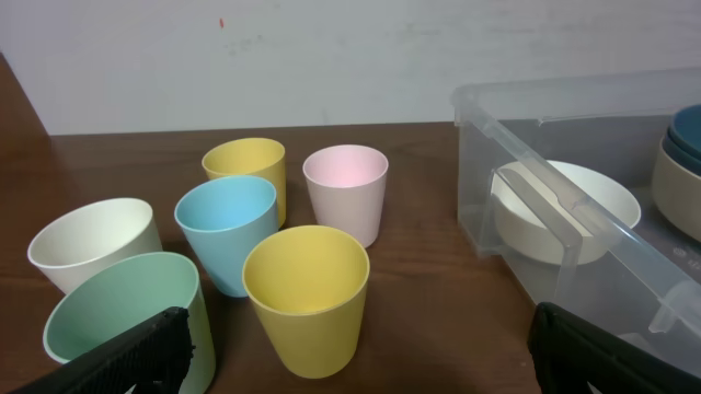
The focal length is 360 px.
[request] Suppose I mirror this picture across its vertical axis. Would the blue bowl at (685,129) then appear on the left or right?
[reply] left
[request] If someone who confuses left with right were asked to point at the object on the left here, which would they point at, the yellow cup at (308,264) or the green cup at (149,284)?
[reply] the yellow cup
